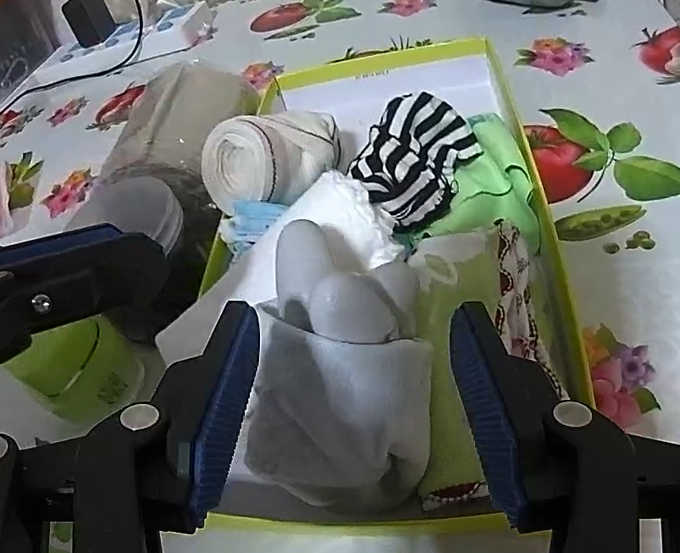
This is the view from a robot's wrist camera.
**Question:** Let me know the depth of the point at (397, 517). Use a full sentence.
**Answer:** Relative to the camera, the point at (397, 517) sits at a depth of 16.2 cm.

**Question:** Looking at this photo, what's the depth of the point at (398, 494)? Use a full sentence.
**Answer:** The camera depth at the point at (398, 494) is 15.8 cm.

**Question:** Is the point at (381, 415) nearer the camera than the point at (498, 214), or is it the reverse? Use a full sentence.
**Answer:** Depth-wise, of the point at (381, 415) and the point at (498, 214), the nearer is the point at (381, 415).

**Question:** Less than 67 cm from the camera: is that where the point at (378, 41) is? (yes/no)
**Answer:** Yes

